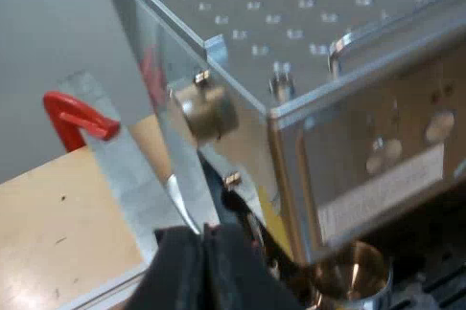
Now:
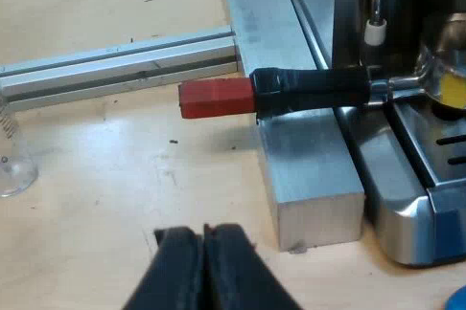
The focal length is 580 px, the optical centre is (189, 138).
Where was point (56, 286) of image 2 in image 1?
out of view
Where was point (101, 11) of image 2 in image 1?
[16, 265]
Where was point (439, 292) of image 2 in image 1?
out of view
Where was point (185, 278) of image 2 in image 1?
on the gripper
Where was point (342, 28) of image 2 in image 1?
hidden
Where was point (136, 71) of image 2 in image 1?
out of view
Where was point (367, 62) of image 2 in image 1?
hidden
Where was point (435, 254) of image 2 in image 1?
out of view
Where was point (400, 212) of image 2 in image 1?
out of view
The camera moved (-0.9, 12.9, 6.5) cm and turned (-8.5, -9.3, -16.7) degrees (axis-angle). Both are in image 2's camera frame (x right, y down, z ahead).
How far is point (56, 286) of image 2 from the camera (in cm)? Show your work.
Match in image 1: out of view, so can't triangulate
Depth by eye ~ 37.8 cm
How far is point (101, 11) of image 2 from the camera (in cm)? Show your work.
Match in image 1: (16, 265)
Lens distortion: small
Without the rotation = (16, 265) rotated by (8.5, 9.3, 16.7) degrees = (100, 136)
Parallax in y = 136 - 11 = 125 px
Pixels from centre = 136 - 138 = -2 px
Depth = (focal length * move down - pixels from centre * move ahead) / parallax = (580 * 12.9 - (-2) * 6.5) / 125 = (7482 - (-13)) / 125 = 7495 / 125 = 60.0 cm
